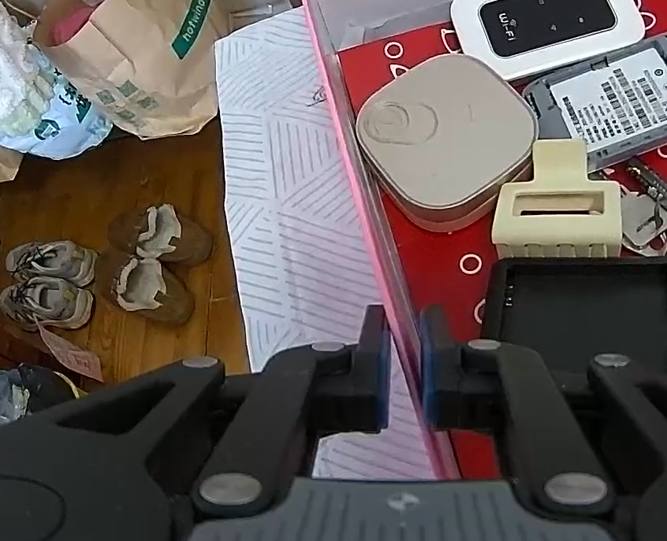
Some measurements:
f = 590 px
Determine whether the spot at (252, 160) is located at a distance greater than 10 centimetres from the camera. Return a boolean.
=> true
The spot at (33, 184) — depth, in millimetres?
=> 1332 millimetres or so.
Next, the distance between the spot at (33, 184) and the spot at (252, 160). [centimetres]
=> I'd say 126.1 centimetres.
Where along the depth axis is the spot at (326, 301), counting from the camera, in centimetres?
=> It's 25.5 centimetres away.
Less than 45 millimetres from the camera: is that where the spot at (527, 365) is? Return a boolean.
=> false
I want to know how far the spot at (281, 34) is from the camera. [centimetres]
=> It's roughly 34.2 centimetres from the lens.
